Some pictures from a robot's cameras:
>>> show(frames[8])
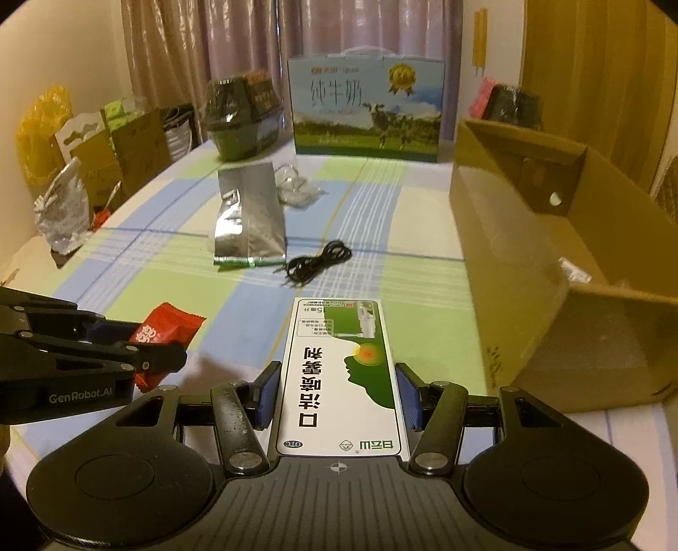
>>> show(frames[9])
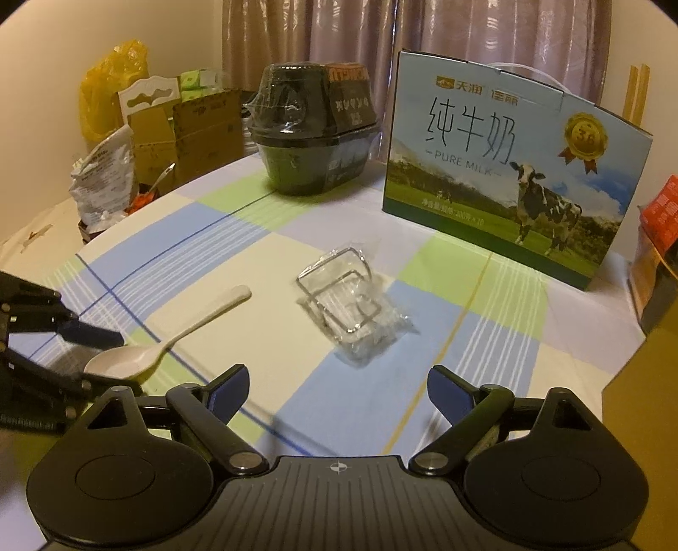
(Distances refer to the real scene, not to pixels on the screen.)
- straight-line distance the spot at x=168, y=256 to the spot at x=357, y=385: 220 mm
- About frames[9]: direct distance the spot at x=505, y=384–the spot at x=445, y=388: 103 mm
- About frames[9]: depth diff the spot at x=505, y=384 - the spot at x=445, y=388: 71 mm
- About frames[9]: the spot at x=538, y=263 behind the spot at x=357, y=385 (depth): 102 mm
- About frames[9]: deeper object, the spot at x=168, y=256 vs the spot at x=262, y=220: The spot at x=262, y=220
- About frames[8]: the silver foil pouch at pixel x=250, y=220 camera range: 323 mm
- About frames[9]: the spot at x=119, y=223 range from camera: 341 mm
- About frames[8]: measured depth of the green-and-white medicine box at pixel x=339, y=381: 112 mm
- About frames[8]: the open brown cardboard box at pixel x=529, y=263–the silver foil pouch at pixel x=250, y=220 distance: 267 mm
